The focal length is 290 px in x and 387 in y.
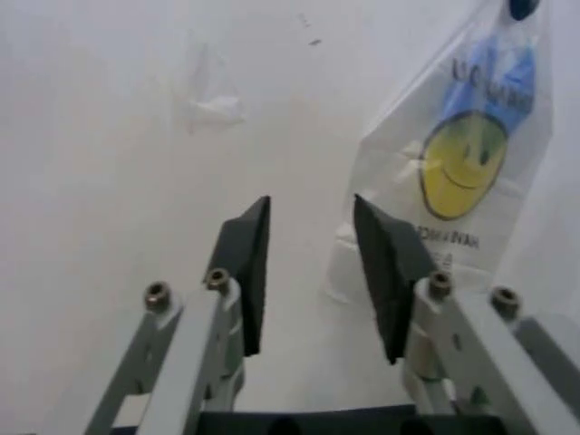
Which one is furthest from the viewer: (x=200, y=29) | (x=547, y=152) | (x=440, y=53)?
(x=547, y=152)

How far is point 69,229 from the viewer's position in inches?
12.18

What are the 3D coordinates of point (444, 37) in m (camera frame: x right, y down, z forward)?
(0.188, -0.162, 0.355)

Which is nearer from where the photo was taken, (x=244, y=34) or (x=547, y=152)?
(x=244, y=34)

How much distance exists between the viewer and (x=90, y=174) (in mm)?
300

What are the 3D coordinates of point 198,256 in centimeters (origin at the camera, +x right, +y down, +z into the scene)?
(-10.8, 3.6, 35.4)

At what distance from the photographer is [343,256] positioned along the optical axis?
0.400m

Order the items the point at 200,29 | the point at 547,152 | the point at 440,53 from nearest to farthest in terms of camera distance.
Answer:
the point at 200,29, the point at 440,53, the point at 547,152

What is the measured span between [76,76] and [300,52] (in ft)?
0.719

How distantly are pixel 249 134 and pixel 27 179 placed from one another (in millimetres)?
221

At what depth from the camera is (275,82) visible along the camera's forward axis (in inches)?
12.71

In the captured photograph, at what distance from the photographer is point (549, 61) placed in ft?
1.338

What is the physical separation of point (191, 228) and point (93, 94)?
0.138 meters

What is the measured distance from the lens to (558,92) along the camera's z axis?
16.91 inches

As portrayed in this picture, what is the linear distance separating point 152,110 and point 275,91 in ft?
0.423

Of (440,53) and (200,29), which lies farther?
(440,53)

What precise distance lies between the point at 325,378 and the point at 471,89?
0.364 meters

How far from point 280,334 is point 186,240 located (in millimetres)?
166

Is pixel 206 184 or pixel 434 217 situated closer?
pixel 206 184

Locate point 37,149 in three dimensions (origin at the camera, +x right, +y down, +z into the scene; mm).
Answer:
(-242, -49, 283)

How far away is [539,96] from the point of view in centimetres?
41.8

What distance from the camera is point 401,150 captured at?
37.2cm

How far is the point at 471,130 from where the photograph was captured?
37.4 cm
